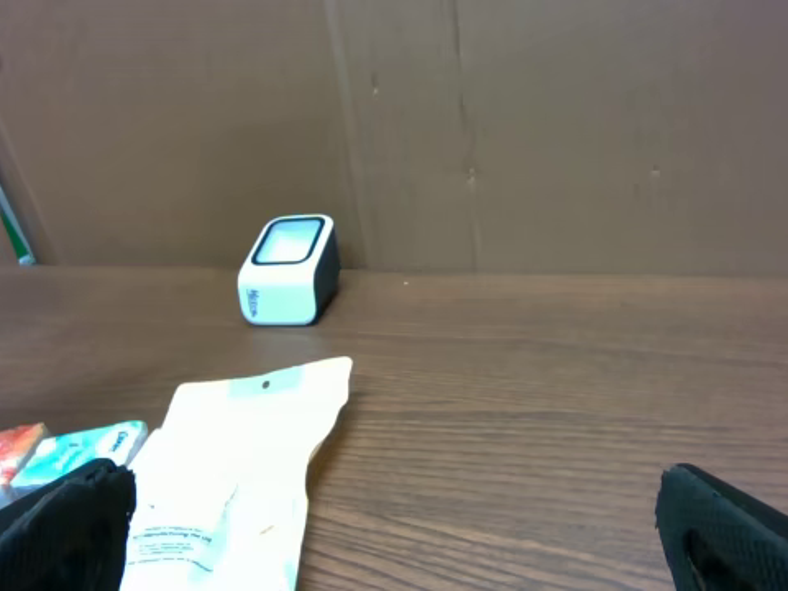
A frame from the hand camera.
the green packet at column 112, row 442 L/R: left
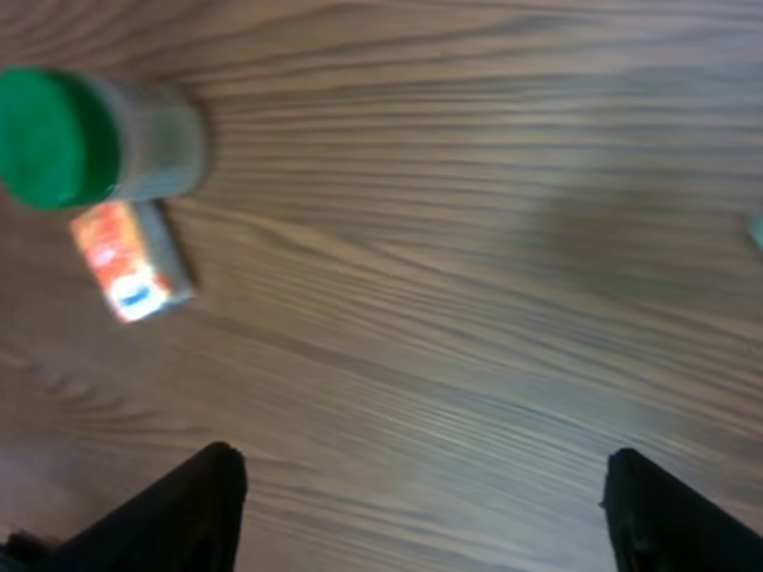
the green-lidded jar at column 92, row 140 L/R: left
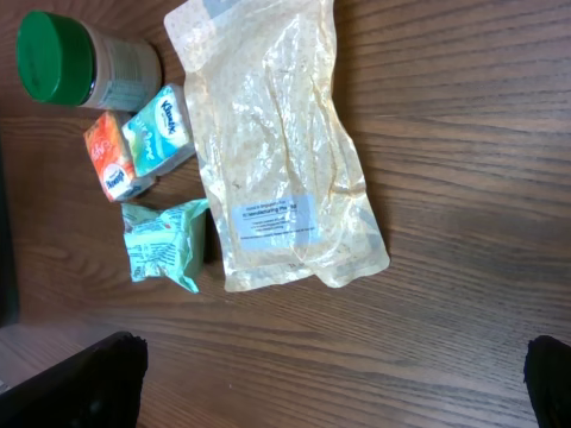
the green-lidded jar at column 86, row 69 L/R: left
